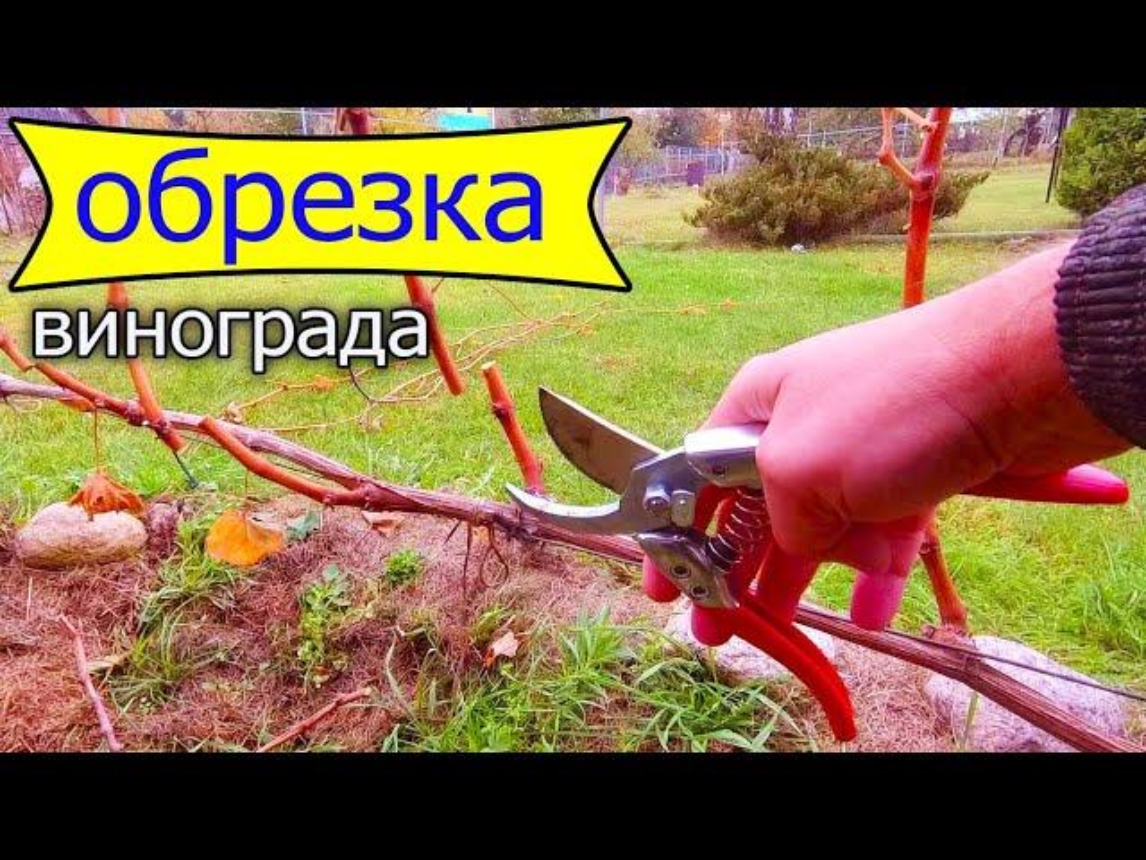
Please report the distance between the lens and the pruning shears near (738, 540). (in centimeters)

Maybe 35.4 centimeters.

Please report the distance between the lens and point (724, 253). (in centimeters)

Maybe 45.4 centimeters.

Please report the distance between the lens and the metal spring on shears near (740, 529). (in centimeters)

Maybe 35.3 centimeters.

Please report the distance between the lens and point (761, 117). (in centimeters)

Maybe 42.0 centimeters.

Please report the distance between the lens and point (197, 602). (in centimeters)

Maybe 52.2 centimeters.

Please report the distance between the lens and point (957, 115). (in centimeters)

Maybe 41.0 centimeters.

